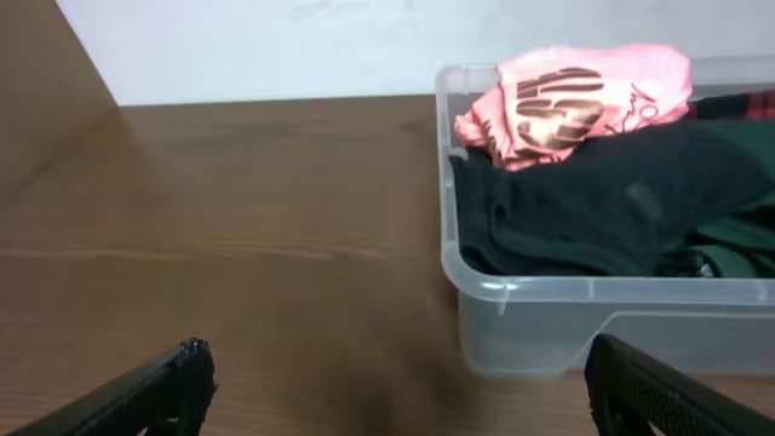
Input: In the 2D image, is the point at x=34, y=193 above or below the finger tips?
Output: above
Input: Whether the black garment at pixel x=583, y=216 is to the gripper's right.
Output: yes
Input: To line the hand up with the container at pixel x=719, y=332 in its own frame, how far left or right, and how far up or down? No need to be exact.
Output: 21 cm to the right, 11 cm down
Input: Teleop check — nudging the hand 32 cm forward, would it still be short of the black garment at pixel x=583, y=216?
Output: no
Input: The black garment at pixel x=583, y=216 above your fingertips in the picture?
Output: yes
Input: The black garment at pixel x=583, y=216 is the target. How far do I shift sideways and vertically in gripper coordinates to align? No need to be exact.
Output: 12 cm to the right, 3 cm down
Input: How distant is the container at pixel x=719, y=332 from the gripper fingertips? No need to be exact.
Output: approx 27 cm
